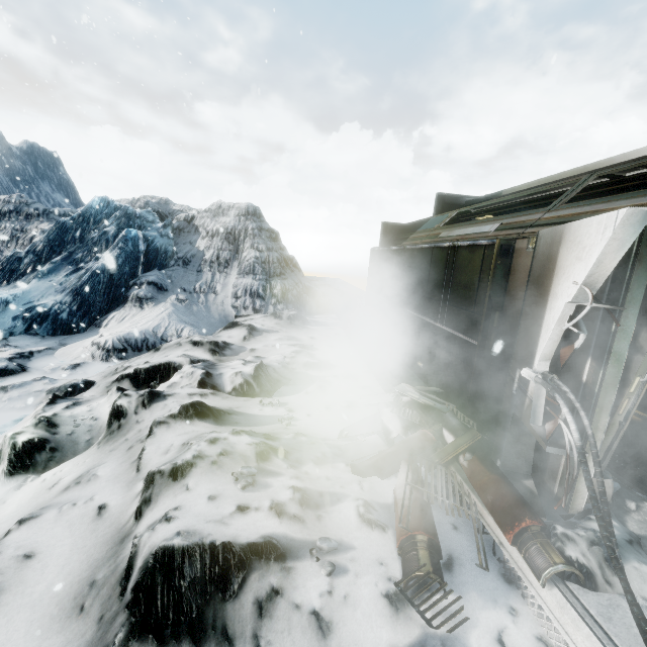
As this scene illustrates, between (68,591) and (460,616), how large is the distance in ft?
10.2

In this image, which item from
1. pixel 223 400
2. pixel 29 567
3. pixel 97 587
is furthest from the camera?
pixel 223 400

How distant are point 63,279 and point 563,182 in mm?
15424

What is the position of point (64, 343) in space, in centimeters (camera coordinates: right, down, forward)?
(-794, 60, 991)

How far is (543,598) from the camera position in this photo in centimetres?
241

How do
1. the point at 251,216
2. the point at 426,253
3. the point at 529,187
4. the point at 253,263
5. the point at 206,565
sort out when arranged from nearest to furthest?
the point at 206,565 < the point at 426,253 < the point at 529,187 < the point at 253,263 < the point at 251,216

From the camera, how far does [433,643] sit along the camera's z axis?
224cm

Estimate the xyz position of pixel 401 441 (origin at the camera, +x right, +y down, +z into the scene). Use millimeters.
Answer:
(1024, 1539, 4227)

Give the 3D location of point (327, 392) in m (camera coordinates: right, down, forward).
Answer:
(0.07, 1.33, 6.23)

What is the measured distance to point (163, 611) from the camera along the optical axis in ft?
7.50

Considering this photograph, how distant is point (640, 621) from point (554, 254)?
105 inches

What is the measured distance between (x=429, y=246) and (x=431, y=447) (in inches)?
156

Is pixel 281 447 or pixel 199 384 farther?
pixel 199 384

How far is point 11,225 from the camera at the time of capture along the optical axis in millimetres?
16219

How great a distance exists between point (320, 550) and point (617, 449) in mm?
5523

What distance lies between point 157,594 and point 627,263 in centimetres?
450

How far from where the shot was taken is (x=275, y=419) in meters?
5.21

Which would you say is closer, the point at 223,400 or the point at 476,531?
the point at 476,531

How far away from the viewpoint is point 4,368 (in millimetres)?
7730

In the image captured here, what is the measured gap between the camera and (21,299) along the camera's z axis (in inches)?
440

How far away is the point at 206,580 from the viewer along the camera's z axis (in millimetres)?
2404

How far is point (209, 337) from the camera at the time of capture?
29.5 ft

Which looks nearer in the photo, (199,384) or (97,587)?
(97,587)
